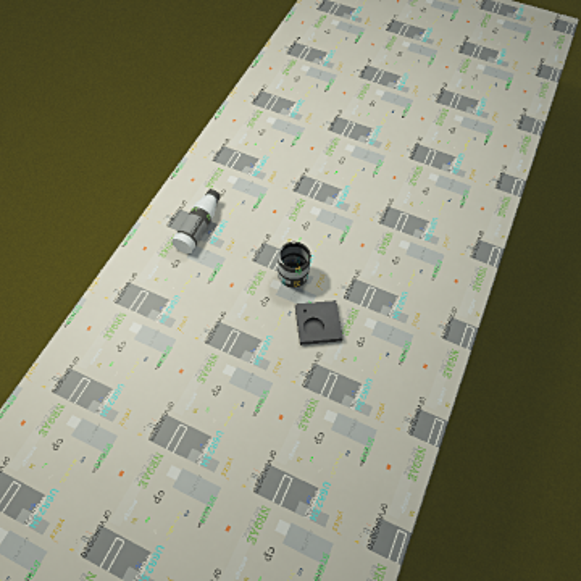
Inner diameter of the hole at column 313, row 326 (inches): 1.6 inches
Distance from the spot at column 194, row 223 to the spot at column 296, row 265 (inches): 8.5 inches
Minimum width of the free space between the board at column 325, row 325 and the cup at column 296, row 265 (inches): 1.6 inches
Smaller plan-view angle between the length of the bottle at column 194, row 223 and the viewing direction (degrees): 20 degrees
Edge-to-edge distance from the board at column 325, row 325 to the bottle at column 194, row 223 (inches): 9.1 inches
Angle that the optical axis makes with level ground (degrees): 61 degrees
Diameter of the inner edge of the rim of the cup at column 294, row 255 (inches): 2.1 inches
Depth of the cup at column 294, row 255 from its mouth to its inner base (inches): 2.6 inches
